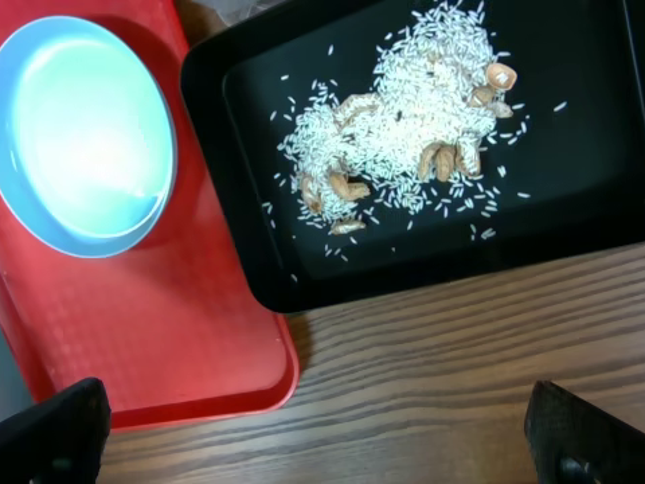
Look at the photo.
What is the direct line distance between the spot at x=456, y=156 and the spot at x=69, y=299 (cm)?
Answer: 36.4 cm
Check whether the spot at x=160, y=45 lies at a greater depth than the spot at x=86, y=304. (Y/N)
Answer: N
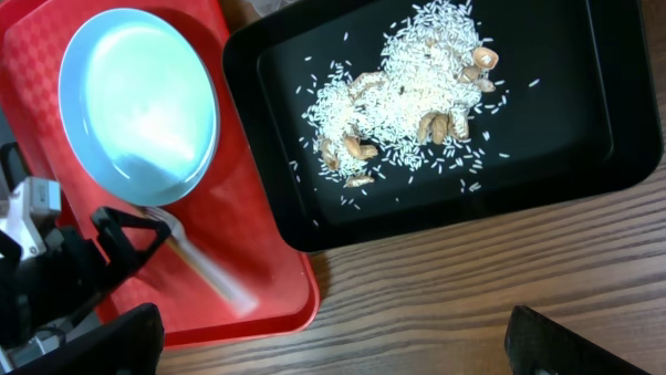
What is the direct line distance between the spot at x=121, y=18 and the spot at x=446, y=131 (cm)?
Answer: 30.9 cm
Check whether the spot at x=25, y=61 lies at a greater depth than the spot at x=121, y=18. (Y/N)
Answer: Y
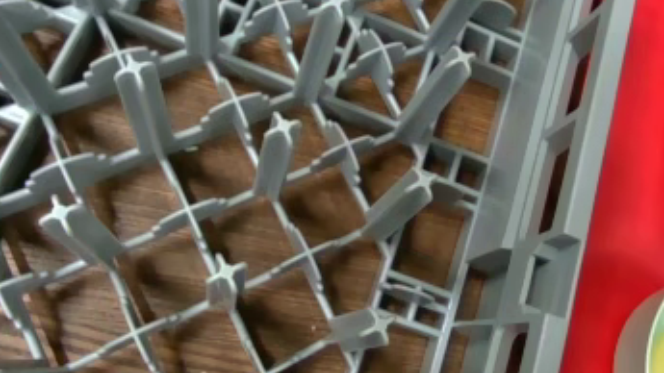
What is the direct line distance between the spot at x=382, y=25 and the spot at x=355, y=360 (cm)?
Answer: 16.5 cm
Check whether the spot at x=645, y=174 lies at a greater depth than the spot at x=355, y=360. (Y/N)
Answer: Y
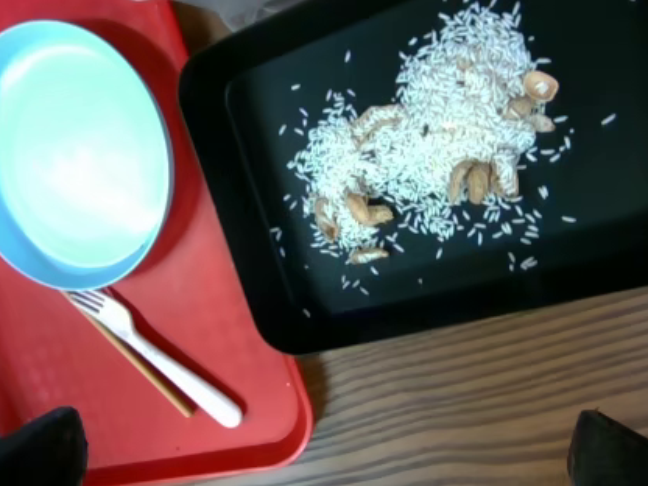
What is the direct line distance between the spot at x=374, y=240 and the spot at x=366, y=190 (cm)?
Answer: 3.1 cm
